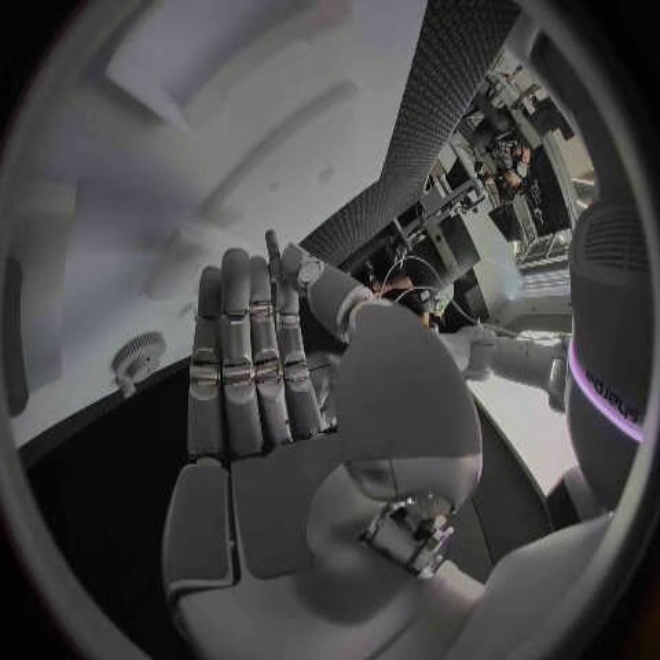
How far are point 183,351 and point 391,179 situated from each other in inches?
15.71

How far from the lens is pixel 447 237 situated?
0.99m

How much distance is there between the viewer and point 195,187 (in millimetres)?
72

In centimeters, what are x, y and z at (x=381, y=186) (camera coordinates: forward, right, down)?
(25.6, 8.9, -18.2)

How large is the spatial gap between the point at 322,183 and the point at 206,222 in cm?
10.5

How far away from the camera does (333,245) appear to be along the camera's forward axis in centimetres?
38.9

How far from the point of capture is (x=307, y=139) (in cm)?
9.4

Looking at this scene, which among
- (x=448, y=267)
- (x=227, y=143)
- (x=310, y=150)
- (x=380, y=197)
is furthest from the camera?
(x=448, y=267)

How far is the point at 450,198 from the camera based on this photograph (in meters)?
0.89

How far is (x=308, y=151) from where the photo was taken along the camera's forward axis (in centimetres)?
10.5

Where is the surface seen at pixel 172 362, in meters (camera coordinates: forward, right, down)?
(0.234, -0.246, 0.045)

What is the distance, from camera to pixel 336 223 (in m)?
0.28

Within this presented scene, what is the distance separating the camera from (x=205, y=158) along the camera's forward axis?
0.06 m

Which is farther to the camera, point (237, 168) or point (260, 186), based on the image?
point (260, 186)

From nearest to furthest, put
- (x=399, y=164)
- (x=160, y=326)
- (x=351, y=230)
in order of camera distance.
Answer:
(x=160, y=326) < (x=399, y=164) < (x=351, y=230)

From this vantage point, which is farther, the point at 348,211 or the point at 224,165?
the point at 348,211

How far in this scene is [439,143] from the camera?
0.696ft

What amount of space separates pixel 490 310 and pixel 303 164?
11.780 feet

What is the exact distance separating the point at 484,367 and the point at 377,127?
0.47 meters

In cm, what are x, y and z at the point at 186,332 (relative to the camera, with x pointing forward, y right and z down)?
(20.0, -18.1, 0.5)

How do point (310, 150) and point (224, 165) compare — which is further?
point (310, 150)

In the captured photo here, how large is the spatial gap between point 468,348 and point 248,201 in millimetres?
511

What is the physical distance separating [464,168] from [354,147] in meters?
1.33
